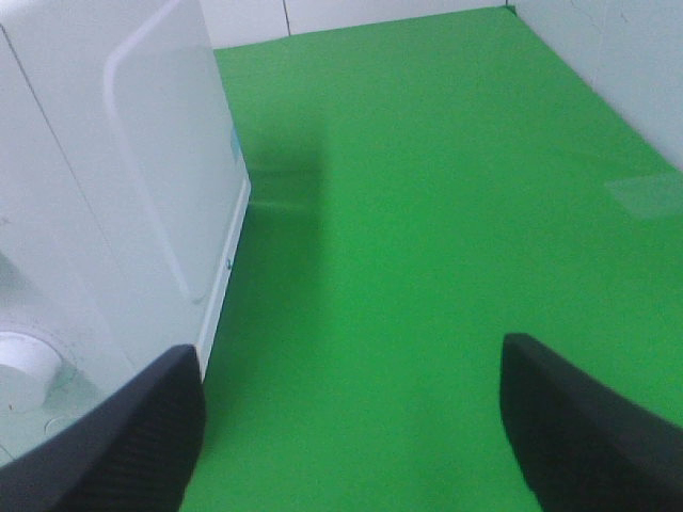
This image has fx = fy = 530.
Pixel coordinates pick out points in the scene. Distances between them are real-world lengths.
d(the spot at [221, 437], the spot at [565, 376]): 0.255 metres
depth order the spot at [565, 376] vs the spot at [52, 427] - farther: The spot at [565, 376]
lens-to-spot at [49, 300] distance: 0.227 metres
